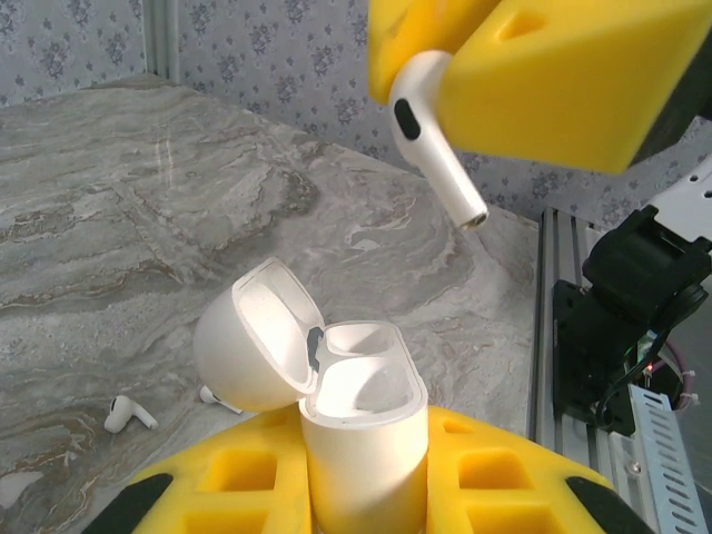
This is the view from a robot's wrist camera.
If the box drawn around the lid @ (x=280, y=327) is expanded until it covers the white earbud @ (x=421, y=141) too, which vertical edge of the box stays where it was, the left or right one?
left
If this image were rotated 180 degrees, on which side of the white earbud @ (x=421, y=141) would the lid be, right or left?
right
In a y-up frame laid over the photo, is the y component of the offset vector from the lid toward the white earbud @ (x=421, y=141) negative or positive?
positive
